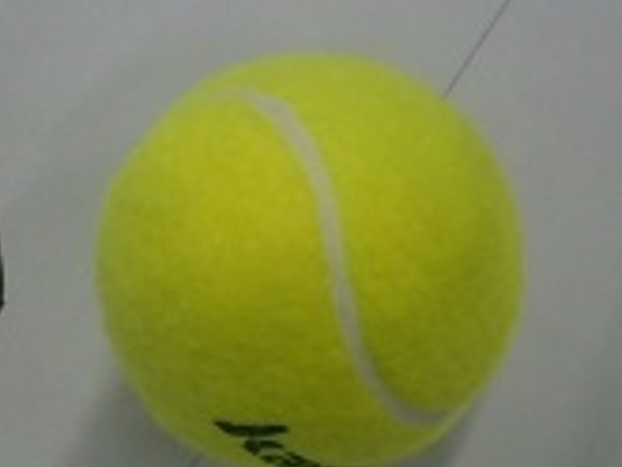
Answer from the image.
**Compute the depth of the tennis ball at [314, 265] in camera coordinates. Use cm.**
~10.1 cm

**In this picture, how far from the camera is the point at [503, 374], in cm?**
~16.6 cm

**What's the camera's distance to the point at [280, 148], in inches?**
~4.1 in

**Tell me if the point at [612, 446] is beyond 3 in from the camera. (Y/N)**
Y

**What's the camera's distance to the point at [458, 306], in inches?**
~4.3 in

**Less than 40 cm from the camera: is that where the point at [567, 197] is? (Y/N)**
Y

